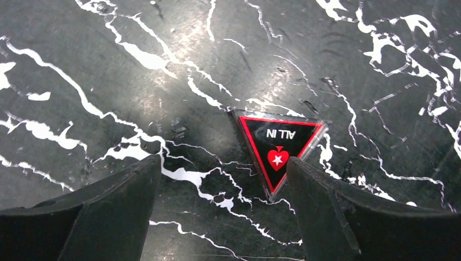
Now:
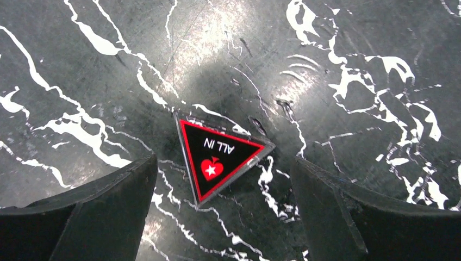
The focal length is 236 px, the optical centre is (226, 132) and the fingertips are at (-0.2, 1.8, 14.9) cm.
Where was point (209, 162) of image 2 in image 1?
[274, 152]
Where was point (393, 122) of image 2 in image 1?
[426, 75]
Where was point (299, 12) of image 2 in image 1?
out of view
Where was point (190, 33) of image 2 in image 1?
[231, 31]
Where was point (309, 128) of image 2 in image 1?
[355, 98]
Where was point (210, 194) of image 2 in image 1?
[280, 184]
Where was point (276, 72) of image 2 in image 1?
[316, 51]
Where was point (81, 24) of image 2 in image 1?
[126, 44]
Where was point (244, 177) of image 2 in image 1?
[307, 159]
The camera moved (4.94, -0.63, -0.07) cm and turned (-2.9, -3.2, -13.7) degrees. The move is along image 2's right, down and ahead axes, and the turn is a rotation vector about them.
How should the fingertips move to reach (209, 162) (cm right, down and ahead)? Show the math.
In image 1: (274, 152)
Lens distortion: small
With the camera's turn undone = (274, 152) rotated by (2.9, 3.2, 13.7) degrees = (283, 153)
Parallax in x = 283 − 209 = 74 px
Pixels from centre = 283 − 226 = 57 px
Depth = (focal length × move right − pixels from centre × move ahead) ÷ parallax = (236 × 4.94 − 57 × (-0.07)) ÷ 74 = (1165.84 − (-3.99)) ÷ 74 = 1169.83 ÷ 74 = 15.8 cm
Right of the camera = (x − centre x) × depth ÷ focal length = (209 − 226) × 15.8 ÷ 236 = -1.1 cm
Down from the camera = (y − centre y) × depth ÷ focal length = (162 − 132) × 15.8 ÷ 236 = 2.0 cm
Offset = (right, down, depth) − fingertips = (-1.1, 2.0, 15.8) − (-0.2, 1.8, 14.9) = (-0.9, 0.2, 0.9) cm
Between the fingers? yes
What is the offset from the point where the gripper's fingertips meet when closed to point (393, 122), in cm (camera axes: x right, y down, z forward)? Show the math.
In image 1: (426, 75)
Lens distortion: small
With the camera's turn undone = (426, 75) rotated by (2.9, 3.2, 13.7) degrees = (462, 113)
Parallax in x = 462 − 393 = 69 px
Pixels from centre = 462 − 226 = 236 px
Depth = (focal length × move right − pixels from centre × move ahead) ÷ parallax = (236 × 4.94 − 236 × (-0.07)) ÷ 69 = (1165.84 − (-16.52)) ÷ 69 = 1182.36 ÷ 69 = 17.1 cm
Right of the camera ≈ 12.3 cm
Down from the camera ≈ -0.8 cm
Offset = (right, down, depth) − fingertips = (12.3, -0.8, 17.1) − (-0.2, 1.8, 14.9) = (12.5, -2.6, 2.2) cm
Between the fingers? no
